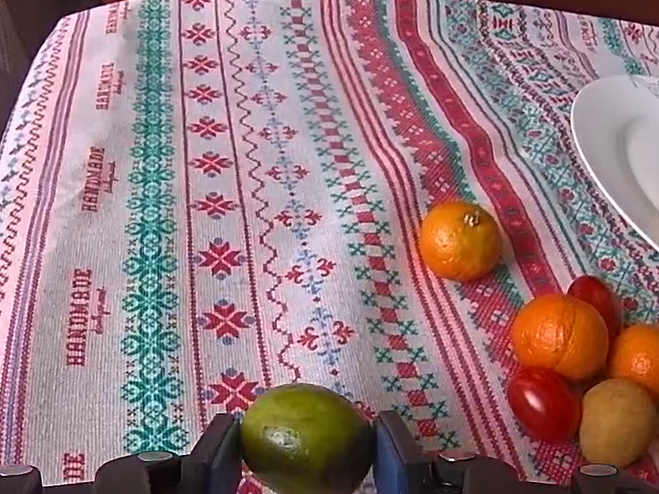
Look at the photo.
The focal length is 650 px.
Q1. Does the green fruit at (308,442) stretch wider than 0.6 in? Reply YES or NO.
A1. YES.

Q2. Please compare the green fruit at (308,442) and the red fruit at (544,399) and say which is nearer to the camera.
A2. green fruit

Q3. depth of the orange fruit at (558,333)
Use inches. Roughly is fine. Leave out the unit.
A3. 8

